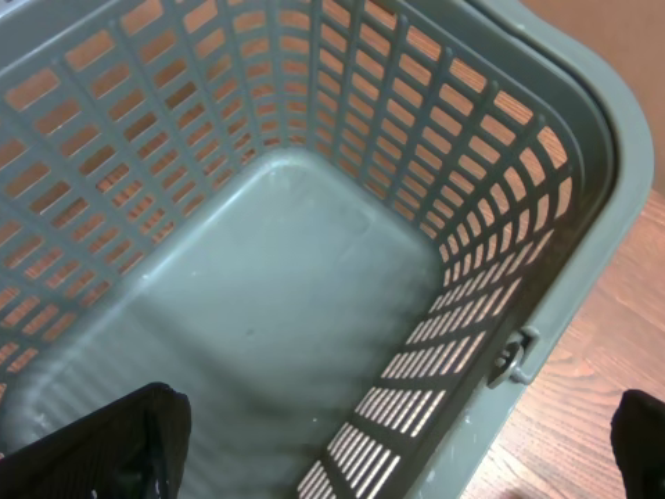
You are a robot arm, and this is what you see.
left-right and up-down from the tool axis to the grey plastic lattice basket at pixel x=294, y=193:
left by 10.7 centimetres, down by 8.1 centimetres
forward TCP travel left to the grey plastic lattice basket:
37.7 centimetres
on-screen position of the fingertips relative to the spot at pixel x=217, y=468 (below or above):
above
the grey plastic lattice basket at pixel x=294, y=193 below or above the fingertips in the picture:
above
